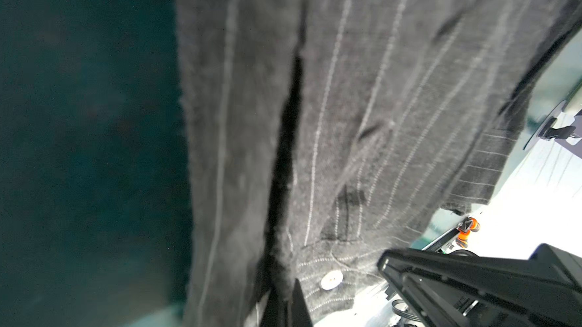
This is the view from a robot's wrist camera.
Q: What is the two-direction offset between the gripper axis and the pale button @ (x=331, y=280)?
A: 3.1 cm right and 3.5 cm down
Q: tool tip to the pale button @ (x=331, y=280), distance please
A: 5.9 cm
